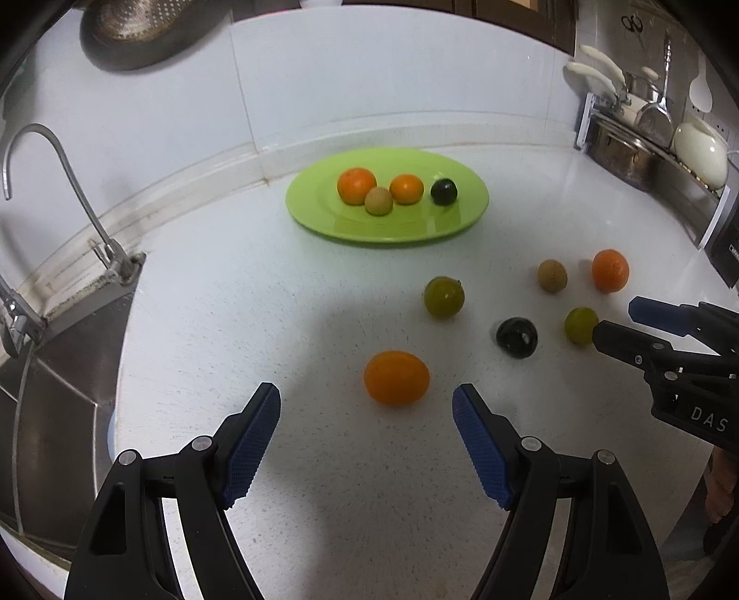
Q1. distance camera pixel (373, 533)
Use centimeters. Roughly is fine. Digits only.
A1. 11

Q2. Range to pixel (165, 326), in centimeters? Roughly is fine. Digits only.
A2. 21

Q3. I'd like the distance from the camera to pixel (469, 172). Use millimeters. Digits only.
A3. 297

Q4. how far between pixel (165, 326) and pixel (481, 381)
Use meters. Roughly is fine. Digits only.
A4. 0.26

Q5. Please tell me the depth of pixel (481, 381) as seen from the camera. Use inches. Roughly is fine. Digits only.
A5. 6

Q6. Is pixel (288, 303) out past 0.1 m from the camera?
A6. yes

